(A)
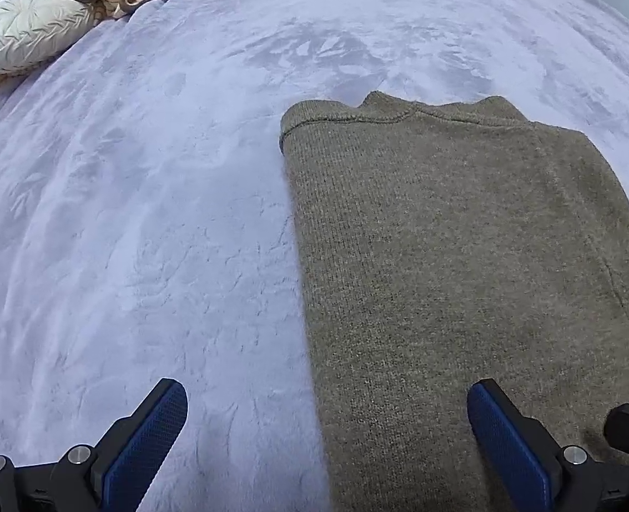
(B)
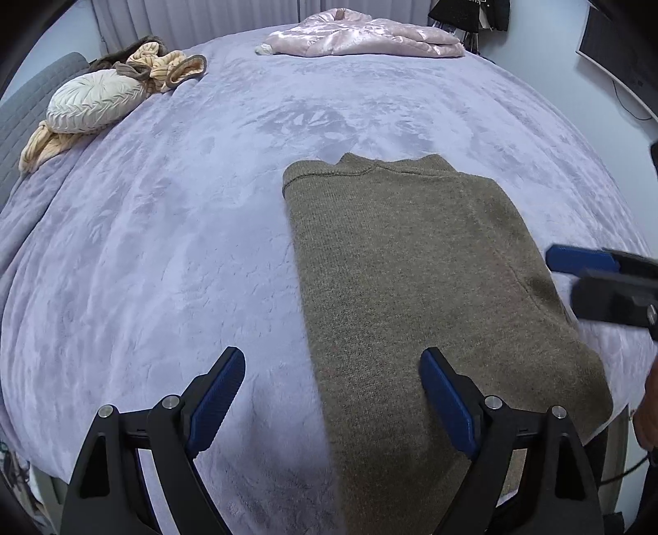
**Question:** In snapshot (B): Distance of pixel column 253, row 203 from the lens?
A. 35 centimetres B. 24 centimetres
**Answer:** B. 24 centimetres

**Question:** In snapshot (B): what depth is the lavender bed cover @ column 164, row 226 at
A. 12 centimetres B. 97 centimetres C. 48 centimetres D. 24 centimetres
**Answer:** D. 24 centimetres

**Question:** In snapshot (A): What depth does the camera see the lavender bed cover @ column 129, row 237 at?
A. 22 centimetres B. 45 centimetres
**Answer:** A. 22 centimetres

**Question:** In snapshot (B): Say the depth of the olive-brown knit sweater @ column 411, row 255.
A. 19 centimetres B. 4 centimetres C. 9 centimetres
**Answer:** A. 19 centimetres

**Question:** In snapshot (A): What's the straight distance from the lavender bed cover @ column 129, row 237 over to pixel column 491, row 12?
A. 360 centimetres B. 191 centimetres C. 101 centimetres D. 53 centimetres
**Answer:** D. 53 centimetres

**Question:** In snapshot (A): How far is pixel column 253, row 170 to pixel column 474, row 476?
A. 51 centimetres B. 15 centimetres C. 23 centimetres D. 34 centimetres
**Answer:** C. 23 centimetres

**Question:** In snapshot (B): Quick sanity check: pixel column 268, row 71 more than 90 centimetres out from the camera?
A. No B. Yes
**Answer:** A. No

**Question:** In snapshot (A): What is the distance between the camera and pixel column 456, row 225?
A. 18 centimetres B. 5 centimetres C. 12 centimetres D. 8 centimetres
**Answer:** A. 18 centimetres

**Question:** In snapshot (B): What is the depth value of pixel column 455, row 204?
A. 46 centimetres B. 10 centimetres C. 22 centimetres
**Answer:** C. 22 centimetres

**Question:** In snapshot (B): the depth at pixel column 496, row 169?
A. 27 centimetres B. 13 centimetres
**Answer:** A. 27 centimetres

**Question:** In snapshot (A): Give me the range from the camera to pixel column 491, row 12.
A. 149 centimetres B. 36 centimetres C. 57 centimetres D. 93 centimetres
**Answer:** B. 36 centimetres

